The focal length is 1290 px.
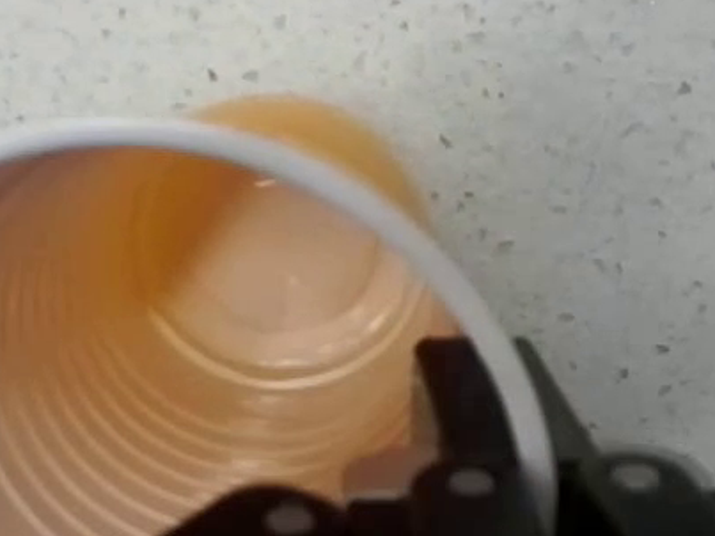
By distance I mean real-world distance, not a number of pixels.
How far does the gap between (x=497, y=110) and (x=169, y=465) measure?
104 millimetres

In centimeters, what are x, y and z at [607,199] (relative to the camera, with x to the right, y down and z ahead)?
(5.2, -1.4, 28.1)

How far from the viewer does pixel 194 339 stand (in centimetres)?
25.2

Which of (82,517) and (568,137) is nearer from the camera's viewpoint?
(82,517)

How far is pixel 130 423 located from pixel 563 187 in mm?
109

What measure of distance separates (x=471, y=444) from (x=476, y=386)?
16 mm

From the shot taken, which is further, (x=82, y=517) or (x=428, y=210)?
(x=428, y=210)

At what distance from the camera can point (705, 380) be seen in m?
0.296

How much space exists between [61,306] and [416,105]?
93 mm

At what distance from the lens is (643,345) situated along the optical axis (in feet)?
0.962

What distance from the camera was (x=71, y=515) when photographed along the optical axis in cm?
20.6

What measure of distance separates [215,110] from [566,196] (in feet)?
0.252

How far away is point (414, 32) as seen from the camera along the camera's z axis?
0.879 ft

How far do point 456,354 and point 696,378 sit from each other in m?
0.148

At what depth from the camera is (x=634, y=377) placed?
0.296m

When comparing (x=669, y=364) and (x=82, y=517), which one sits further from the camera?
(x=669, y=364)

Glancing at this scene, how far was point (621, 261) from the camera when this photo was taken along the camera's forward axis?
286mm

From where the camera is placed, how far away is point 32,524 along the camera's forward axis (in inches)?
7.88

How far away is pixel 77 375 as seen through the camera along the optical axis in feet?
0.723

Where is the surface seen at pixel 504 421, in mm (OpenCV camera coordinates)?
(16, 17, 145)

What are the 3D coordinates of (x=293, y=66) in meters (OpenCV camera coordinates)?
(-0.014, -0.042, 0.271)
